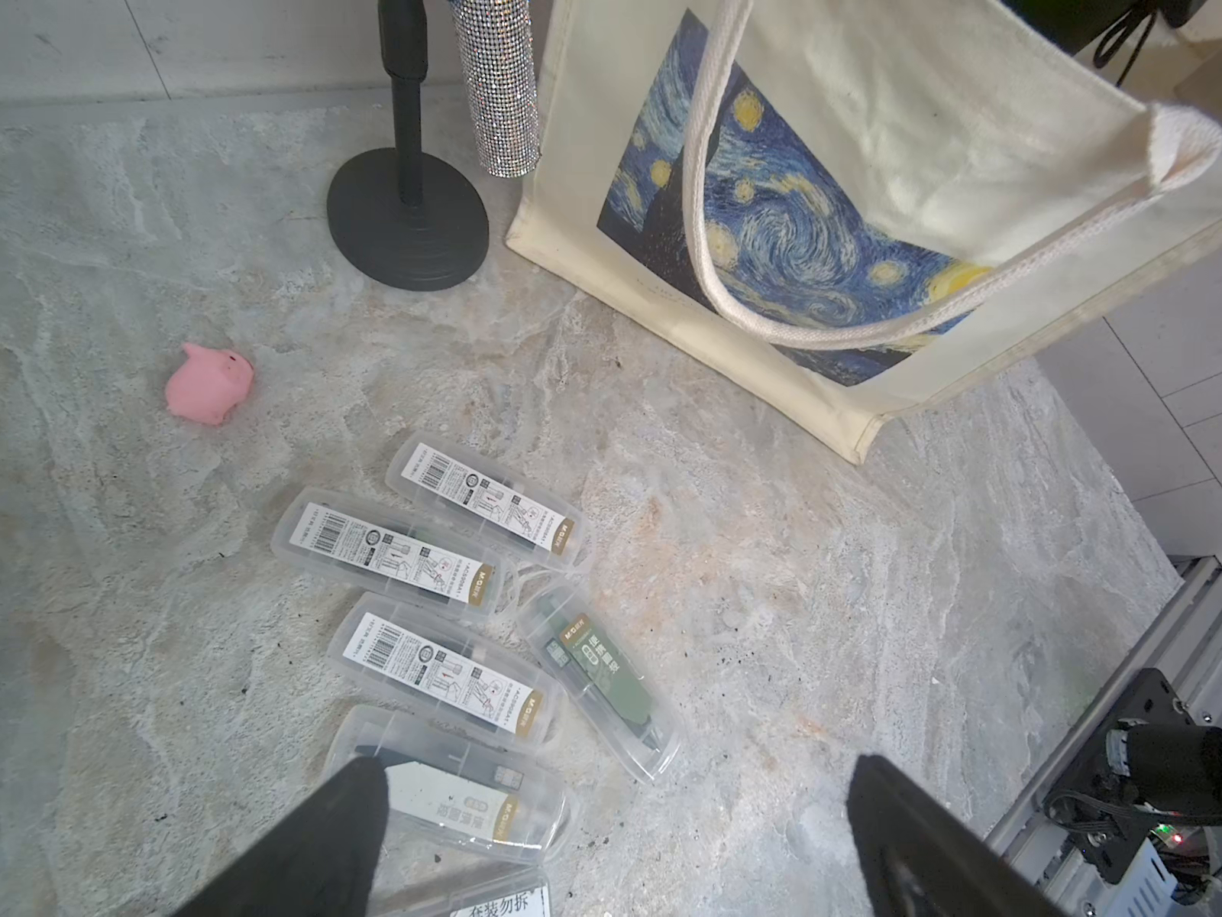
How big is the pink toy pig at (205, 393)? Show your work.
Actual size ≈ 4.0 cm
Edge pixels: (197, 420), (220, 350)
Apparent size = √((220 - 197)² + (420 - 350)²) = 74 px
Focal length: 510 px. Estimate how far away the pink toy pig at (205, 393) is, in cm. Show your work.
Distance = focal length × actual size / apparent size = 510 × 4.0 / 74 = 27.6 cm
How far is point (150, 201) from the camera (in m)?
0.332
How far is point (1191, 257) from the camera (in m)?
0.243
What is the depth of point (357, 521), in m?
0.294
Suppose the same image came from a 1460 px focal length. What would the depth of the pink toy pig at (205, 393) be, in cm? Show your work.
Distance = focal length × actual size / apparent size = 1460 × 4.0 / 74 = 78.9 cm
